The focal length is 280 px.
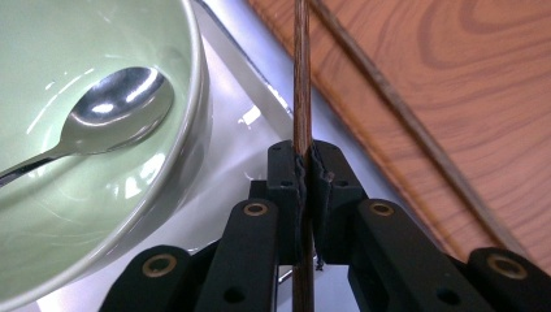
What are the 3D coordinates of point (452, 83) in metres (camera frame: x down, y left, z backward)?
(-0.033, -0.082, -0.128)

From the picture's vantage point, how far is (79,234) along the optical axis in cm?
11.5

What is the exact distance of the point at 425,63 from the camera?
0.429ft

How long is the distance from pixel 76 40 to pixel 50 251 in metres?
0.09

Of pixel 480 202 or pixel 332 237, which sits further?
pixel 480 202

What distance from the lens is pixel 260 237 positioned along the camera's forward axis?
2.46 inches

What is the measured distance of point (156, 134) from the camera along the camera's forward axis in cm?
12.9

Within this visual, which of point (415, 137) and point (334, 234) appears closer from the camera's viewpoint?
point (334, 234)

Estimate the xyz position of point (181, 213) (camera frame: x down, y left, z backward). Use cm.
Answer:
(2.7, 4.3, -12.8)

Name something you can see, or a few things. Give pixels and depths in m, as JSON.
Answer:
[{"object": "shiny steel spoon", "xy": [117, 111], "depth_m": 0.120}, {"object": "bowl", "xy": [195, 122], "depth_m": 0.073}, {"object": "glossy white dish", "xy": [247, 122], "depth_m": 0.136}, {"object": "tray", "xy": [468, 72], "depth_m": 0.128}, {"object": "chopstick", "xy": [300, 78], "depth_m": 0.108}]

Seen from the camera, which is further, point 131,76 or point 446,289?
point 131,76

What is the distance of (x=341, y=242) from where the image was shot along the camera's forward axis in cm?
8.0

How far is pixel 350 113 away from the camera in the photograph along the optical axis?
127 mm

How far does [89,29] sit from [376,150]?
13.4cm

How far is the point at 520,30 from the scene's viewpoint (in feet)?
0.42

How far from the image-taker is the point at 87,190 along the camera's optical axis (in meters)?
0.13

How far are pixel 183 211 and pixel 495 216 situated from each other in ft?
0.44

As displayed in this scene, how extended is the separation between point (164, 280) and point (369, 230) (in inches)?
1.78
